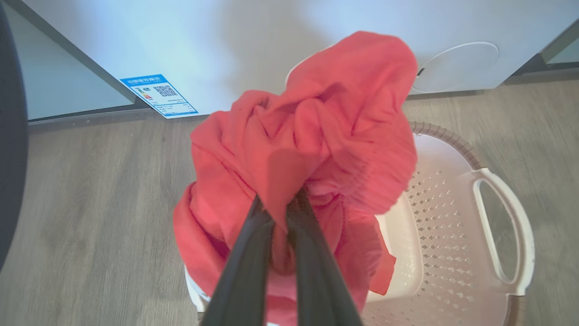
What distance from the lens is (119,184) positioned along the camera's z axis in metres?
0.440

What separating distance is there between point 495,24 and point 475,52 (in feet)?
0.152

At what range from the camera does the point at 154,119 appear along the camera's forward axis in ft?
1.564

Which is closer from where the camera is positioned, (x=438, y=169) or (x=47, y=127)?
(x=438, y=169)

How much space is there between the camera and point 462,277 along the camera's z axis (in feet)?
0.781

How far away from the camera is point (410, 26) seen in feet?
0.807

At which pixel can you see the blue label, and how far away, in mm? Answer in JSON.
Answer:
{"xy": [158, 96], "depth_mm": 363}

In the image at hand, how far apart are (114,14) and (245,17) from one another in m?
0.133

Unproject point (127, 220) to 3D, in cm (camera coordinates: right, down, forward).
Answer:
(-30.2, 12.0, 41.2)

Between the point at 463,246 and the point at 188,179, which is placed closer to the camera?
the point at 463,246

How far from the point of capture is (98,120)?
1.637 ft

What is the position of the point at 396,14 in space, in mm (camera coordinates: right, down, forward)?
(115, -150, 231)

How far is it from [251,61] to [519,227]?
328mm

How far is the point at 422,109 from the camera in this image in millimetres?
404

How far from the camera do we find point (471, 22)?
9.45 inches

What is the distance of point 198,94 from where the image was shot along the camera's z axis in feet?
1.187

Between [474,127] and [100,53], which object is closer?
[100,53]

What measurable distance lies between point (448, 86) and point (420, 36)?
151mm
